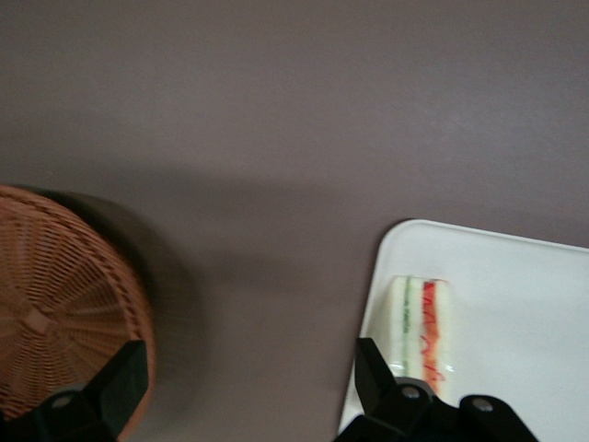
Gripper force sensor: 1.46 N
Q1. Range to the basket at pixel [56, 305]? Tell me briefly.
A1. From the viewpoint of this photo, the basket at pixel [56, 305] is 0.363 metres away.

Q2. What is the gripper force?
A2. The gripper force is 1.46 N.

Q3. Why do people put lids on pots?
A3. A lid traps heat and steam, so food cooks faster and splatters less.

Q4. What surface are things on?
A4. They are on a plain, smooth, greyish-brown surface.

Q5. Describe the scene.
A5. A white tray on the right holds a wrapped item that looks like a sandwich, with white, green and red layers. A round, reddish-brown wicker basket is partly visible on the left. Black gripper fingers reach in from the bottom edge, over a plain greyish surface.

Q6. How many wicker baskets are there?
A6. There is one wicker basket.

